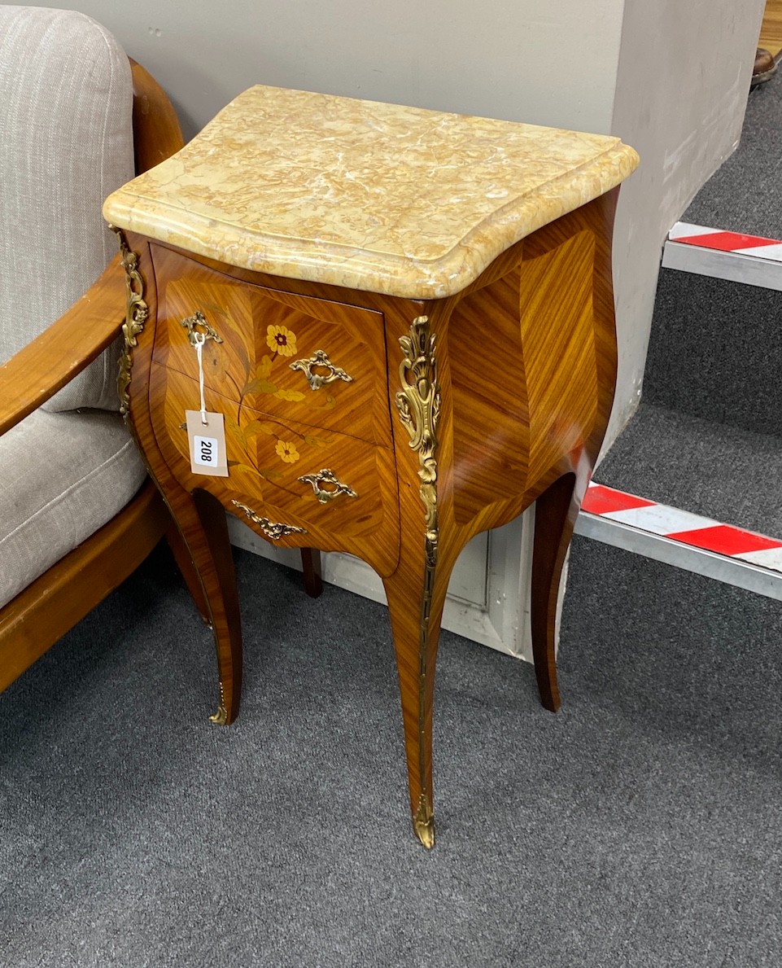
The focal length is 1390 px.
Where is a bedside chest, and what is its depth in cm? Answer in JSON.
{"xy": [371, 353], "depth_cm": 128.2}
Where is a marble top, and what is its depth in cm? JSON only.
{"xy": [363, 190], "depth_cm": 132.3}
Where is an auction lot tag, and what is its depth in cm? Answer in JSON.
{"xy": [207, 444], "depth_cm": 142.8}
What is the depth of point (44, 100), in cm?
158.2
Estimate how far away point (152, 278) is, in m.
1.386
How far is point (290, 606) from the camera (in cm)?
202.1
